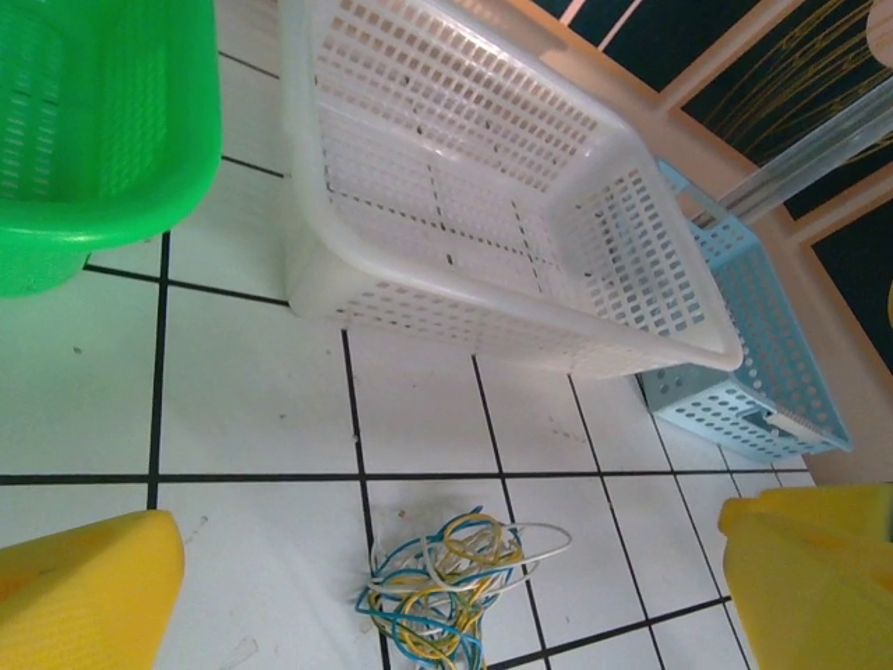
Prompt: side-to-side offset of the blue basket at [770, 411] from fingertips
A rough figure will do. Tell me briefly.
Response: Probably 27 cm to the right.

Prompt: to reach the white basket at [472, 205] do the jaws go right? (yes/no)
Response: yes

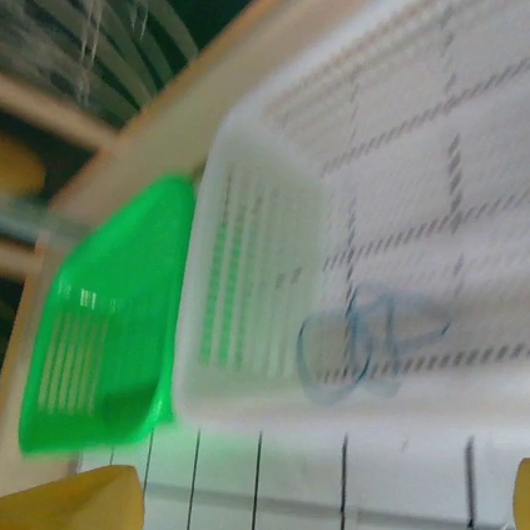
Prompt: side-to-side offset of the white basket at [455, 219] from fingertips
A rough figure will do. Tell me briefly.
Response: Probably 10 cm to the right.

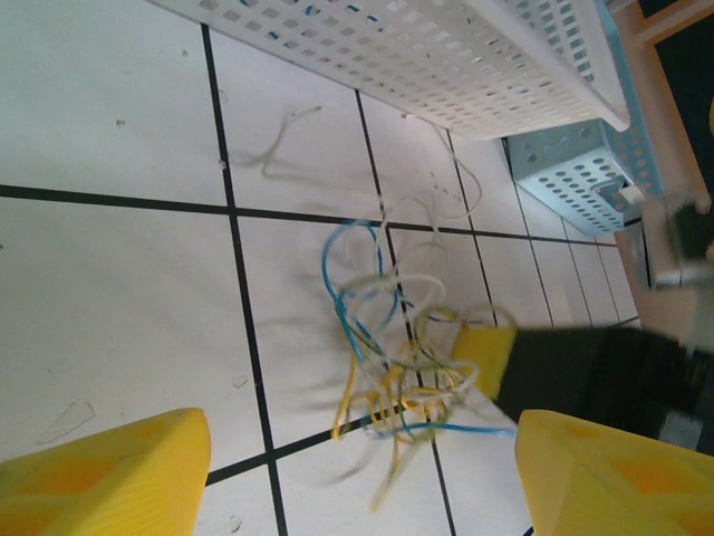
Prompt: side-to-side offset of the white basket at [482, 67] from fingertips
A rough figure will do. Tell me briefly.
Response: Probably 6 cm to the right.

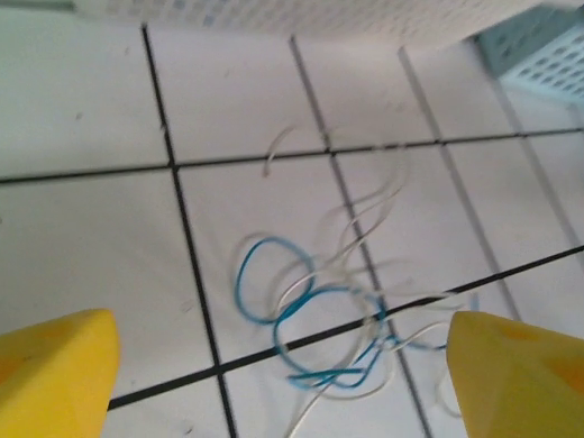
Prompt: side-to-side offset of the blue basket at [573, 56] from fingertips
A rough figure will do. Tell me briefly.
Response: Probably 23 cm to the right.

